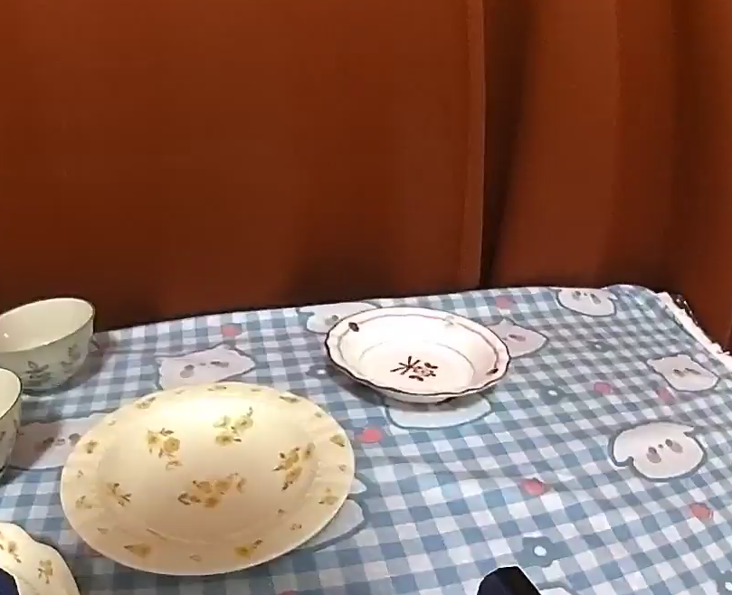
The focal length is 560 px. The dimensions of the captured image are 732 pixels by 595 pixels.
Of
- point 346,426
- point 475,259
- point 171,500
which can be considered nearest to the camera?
point 171,500

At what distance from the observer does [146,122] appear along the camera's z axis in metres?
0.53

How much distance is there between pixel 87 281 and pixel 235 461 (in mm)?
318

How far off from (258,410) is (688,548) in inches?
14.15

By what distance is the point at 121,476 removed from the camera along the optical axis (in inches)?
14.00

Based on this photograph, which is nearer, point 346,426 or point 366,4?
point 346,426

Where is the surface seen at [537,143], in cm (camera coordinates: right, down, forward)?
(22.0, -19.8, 66.2)

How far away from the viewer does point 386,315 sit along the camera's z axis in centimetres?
59.5

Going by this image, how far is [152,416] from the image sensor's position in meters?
0.41

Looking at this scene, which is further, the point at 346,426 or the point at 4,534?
the point at 346,426

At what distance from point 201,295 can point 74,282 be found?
0.15 m

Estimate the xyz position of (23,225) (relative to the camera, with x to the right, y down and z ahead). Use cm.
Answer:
(-36.3, -9.4, 52.1)

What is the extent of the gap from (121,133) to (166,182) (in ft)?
0.24

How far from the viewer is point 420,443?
44.3 centimetres

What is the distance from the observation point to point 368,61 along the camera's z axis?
562 mm

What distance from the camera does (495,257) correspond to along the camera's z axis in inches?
28.86

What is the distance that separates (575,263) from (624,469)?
395 mm

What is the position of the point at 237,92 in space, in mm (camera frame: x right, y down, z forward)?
(-121, -216, 541)

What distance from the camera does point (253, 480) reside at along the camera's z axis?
14.89 inches

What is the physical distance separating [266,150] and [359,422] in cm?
30.3

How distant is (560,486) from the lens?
400 millimetres

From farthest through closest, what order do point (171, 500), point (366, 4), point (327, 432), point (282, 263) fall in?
point (282, 263)
point (366, 4)
point (327, 432)
point (171, 500)

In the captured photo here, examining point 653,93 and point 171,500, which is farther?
point 653,93
